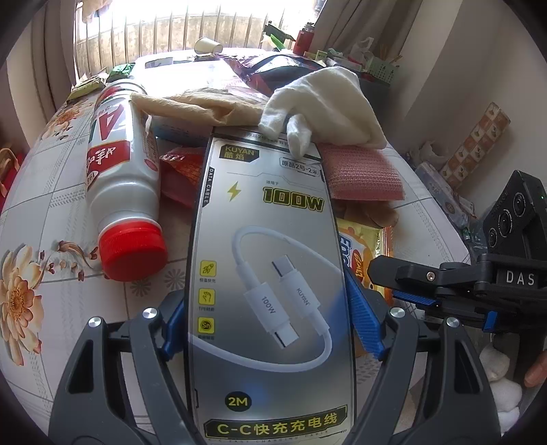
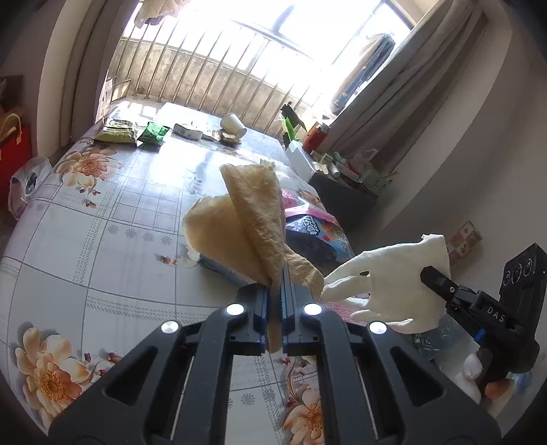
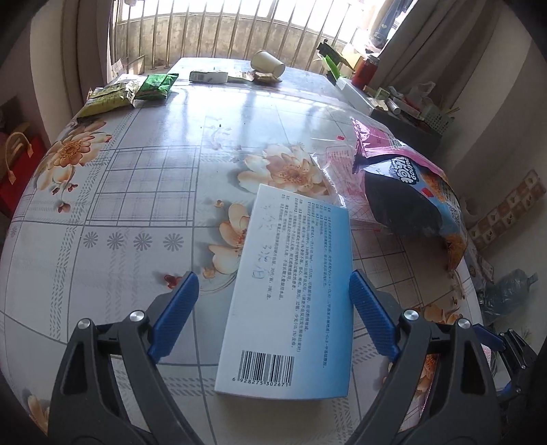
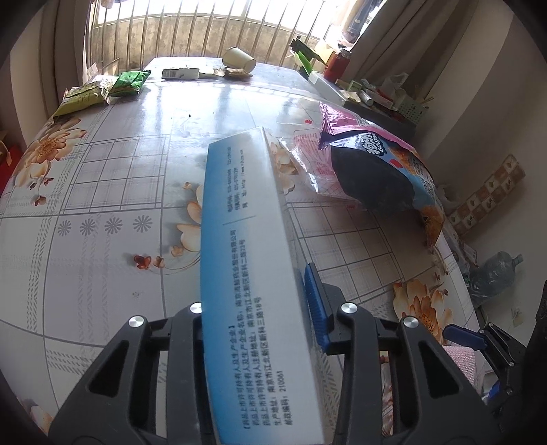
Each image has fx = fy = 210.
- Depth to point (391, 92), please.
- 85.5 centimetres
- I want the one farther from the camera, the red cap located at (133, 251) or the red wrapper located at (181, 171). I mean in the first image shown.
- The red wrapper
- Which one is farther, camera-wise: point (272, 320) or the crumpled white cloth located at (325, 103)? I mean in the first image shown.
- The crumpled white cloth located at (325, 103)
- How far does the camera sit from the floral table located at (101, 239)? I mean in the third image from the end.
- 18.3 centimetres
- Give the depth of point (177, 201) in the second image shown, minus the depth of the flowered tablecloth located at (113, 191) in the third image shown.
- 15.3 centimetres
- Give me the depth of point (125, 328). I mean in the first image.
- 6.0 centimetres
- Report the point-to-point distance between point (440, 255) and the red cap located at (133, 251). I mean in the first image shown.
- 26.5 centimetres
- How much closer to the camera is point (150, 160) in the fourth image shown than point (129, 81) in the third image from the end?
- 114.2 centimetres
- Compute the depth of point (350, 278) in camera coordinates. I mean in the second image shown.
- 18.4 centimetres
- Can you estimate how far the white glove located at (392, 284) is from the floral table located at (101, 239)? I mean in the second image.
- 32.1 centimetres
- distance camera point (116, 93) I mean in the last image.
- 20.1 centimetres
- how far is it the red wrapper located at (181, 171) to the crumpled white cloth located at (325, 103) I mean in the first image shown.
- 12.8 centimetres
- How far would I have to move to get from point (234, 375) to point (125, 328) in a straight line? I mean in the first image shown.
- 4.8 centimetres
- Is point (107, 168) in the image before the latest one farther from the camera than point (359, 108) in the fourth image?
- No
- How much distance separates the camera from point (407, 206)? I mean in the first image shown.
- 20.3 centimetres
